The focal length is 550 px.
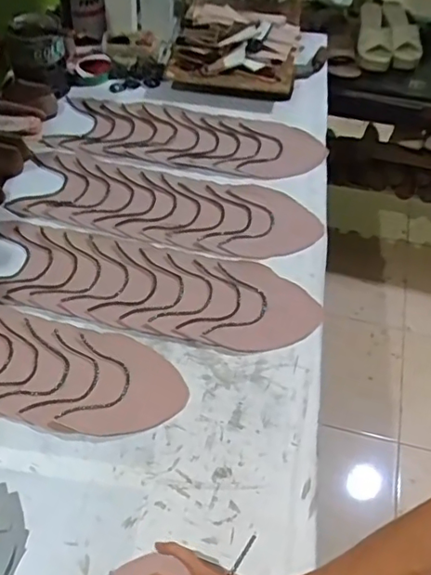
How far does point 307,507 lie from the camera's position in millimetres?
653

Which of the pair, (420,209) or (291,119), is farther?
(420,209)

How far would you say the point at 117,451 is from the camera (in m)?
0.688

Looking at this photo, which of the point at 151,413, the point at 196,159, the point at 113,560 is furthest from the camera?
the point at 196,159

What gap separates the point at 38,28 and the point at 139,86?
0.743 feet

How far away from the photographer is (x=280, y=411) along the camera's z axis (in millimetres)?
734

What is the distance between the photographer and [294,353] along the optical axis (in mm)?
792

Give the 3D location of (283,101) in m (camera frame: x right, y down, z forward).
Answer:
(0.138, -0.376, 1.171)

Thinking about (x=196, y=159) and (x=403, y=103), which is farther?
(x=403, y=103)

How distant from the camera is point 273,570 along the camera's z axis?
0.611m

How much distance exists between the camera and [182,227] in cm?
94.3

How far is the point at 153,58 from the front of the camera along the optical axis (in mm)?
1230

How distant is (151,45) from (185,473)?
945mm

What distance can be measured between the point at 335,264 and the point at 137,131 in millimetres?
1009

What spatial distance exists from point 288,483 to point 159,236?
0.457 metres

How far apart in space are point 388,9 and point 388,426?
112.7 centimetres

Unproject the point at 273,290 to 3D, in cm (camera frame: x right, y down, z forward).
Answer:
(9.0, 0.6, 86.3)

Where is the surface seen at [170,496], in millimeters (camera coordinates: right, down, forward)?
(-55, 258, 654)

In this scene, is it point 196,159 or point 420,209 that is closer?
point 196,159

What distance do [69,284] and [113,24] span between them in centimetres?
72.4

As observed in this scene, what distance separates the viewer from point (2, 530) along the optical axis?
1.931ft

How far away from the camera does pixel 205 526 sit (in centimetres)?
63.4

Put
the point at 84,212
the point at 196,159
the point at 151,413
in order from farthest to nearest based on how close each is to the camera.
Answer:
the point at 196,159 → the point at 84,212 → the point at 151,413
